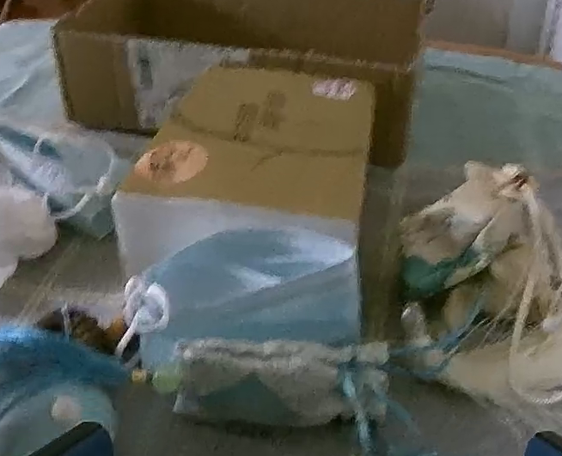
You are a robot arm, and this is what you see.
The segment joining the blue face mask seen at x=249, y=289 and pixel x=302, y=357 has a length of 3 cm.
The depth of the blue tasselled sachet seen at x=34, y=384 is 19 cm.
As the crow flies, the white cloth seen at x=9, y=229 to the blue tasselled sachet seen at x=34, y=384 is 11 cm.
